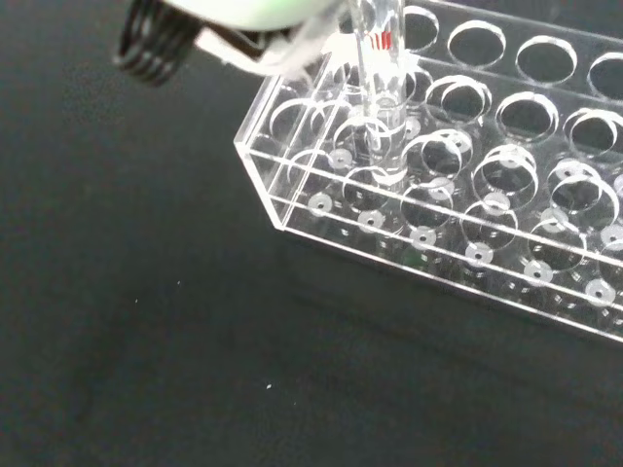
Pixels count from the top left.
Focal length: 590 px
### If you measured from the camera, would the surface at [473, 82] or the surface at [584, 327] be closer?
the surface at [584, 327]

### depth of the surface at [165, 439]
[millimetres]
240 mm

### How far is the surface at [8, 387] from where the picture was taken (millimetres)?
256 mm

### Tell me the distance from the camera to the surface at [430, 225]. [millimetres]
259 mm

